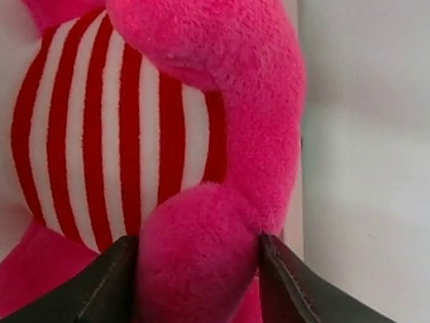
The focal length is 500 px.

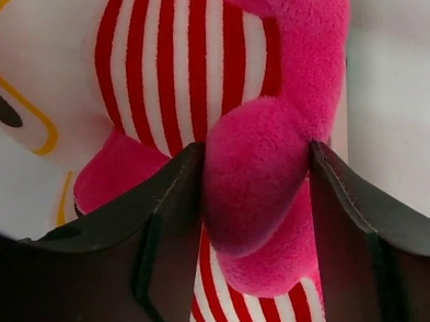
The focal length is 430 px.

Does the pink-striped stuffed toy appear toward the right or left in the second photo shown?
left

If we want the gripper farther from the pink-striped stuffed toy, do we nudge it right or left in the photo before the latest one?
right

